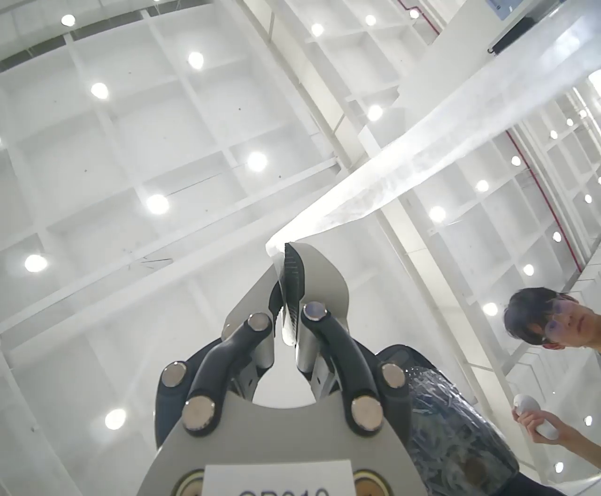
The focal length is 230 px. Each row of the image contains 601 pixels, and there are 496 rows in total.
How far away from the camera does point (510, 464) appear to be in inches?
8.83

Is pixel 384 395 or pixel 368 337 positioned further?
pixel 368 337

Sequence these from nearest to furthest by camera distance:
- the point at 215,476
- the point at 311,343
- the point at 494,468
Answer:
the point at 215,476, the point at 311,343, the point at 494,468

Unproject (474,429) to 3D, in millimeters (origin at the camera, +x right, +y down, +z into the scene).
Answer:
(222, 219, 260)

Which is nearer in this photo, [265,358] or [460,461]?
[265,358]

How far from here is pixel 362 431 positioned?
0.056 metres

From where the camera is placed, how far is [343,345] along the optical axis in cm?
7.5

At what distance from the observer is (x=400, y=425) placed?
0.203 ft

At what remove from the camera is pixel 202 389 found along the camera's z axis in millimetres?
62

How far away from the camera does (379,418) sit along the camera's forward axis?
0.189 ft

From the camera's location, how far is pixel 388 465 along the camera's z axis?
52 mm

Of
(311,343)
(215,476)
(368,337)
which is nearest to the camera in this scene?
(215,476)

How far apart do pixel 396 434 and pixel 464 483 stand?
0.999 ft

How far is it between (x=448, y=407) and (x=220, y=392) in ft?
1.182

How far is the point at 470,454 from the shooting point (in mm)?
238

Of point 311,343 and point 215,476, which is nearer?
point 215,476

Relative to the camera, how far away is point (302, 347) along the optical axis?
8.8 cm

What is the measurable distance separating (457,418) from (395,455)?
0.329 metres

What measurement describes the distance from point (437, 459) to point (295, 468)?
1.046 feet

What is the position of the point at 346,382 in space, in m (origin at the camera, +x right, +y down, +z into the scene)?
(0.015, 0.039, 0.066)

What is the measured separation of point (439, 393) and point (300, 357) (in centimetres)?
33.6

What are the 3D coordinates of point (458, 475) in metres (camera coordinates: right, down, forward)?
(0.183, 0.248, 0.229)
